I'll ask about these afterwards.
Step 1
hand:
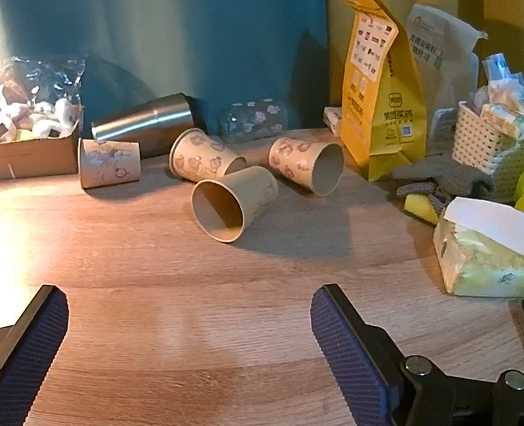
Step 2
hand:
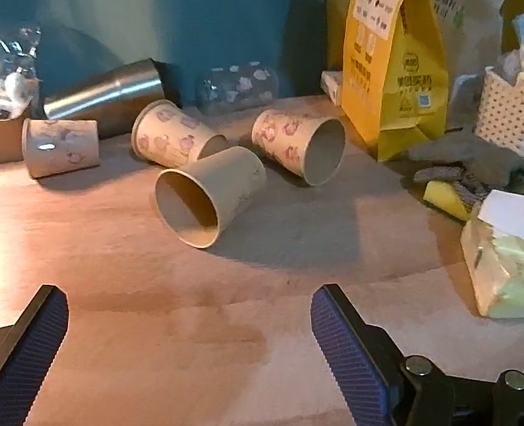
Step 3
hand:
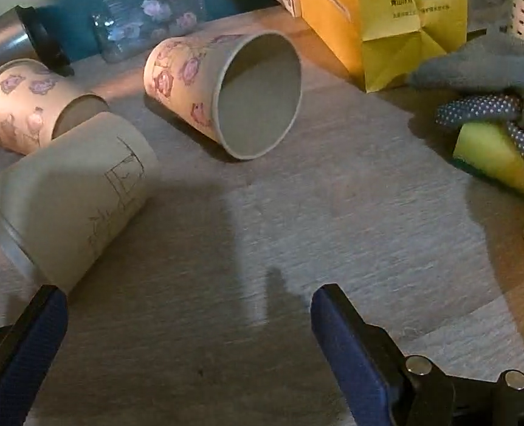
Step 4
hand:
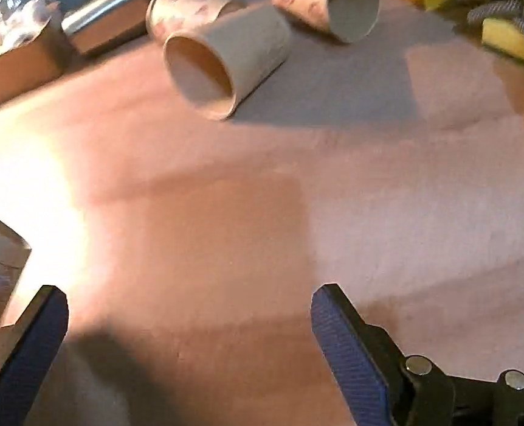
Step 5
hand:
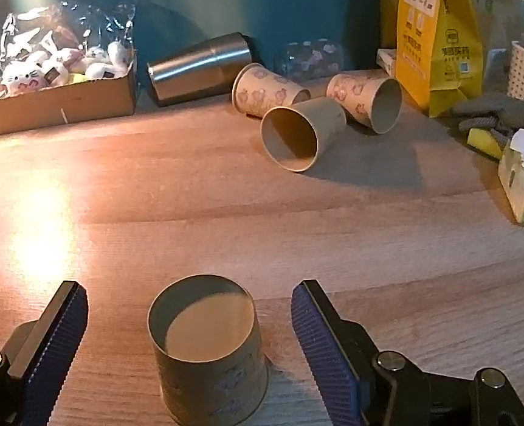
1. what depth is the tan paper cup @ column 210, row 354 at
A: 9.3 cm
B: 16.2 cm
B
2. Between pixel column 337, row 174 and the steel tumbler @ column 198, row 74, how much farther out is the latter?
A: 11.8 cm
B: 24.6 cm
A
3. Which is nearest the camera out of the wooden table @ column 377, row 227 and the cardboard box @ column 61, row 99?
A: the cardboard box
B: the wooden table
B
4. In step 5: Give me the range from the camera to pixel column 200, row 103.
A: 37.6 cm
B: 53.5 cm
B
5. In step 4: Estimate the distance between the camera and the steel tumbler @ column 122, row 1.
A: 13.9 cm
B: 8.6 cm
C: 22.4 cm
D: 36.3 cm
D
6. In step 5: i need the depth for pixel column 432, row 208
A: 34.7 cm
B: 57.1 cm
A
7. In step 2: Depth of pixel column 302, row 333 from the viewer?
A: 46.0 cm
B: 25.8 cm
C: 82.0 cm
B
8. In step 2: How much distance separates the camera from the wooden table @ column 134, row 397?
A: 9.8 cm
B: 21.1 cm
B
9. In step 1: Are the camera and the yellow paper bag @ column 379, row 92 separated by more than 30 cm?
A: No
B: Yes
B
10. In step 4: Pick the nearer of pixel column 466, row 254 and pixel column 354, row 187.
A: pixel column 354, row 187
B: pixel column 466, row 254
B
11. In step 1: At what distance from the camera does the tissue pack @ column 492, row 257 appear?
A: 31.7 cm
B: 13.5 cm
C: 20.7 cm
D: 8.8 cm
A
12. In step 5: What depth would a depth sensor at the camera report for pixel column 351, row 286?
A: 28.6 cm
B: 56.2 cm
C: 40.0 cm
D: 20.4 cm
A
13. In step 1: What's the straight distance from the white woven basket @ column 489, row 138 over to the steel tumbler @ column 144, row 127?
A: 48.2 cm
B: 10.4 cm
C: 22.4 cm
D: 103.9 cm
A
